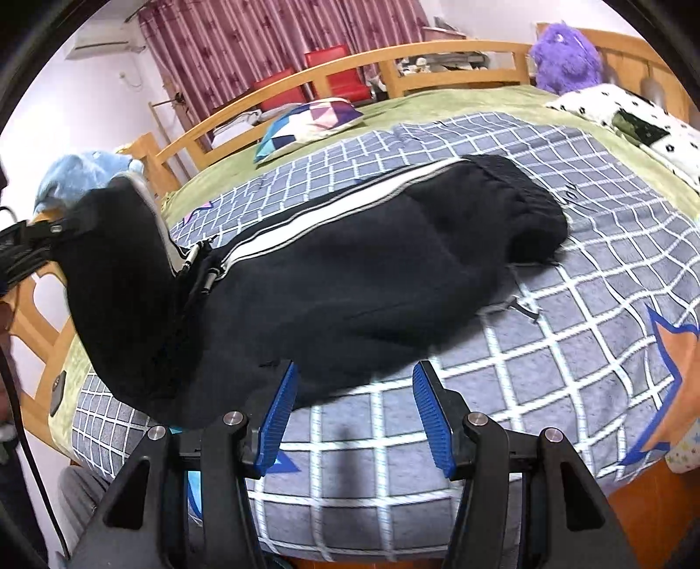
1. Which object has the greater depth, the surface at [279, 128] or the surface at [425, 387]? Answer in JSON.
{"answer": "surface at [279, 128]"}
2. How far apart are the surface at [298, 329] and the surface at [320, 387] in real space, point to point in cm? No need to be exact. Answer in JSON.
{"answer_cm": 4}
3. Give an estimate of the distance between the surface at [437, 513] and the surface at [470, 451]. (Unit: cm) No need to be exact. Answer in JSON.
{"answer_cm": 9}
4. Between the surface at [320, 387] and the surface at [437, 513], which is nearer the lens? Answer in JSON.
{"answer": "surface at [437, 513]"}
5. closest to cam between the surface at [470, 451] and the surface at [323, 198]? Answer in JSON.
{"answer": "surface at [470, 451]"}
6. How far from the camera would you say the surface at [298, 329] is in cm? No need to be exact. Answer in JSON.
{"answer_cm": 19}
